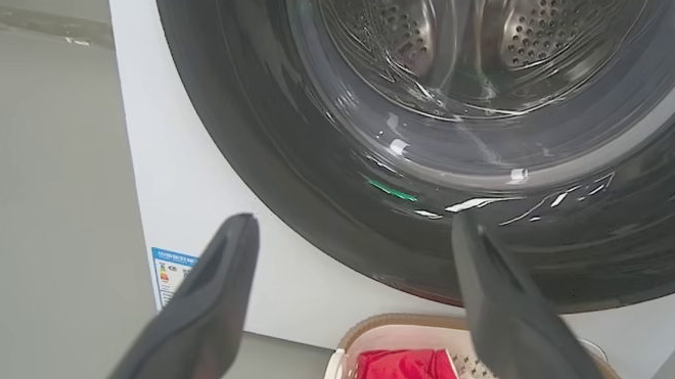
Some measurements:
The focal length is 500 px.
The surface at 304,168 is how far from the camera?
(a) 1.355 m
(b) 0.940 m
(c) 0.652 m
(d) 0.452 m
d
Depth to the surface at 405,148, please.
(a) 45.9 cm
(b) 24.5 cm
a
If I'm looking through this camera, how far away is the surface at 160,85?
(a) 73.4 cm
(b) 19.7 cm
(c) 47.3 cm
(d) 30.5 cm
c
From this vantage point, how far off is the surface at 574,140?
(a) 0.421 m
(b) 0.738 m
a
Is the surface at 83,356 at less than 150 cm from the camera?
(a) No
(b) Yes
b
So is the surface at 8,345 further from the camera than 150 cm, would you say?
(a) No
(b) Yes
a
